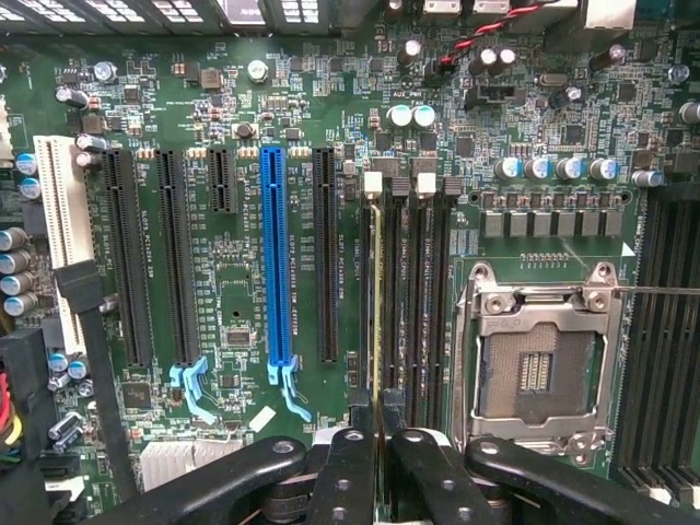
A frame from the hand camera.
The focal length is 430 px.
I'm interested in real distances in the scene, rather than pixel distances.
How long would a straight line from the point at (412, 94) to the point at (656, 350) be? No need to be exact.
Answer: 0.16 m
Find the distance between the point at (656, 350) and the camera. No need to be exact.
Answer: 0.20 m
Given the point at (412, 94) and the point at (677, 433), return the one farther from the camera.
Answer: the point at (677, 433)
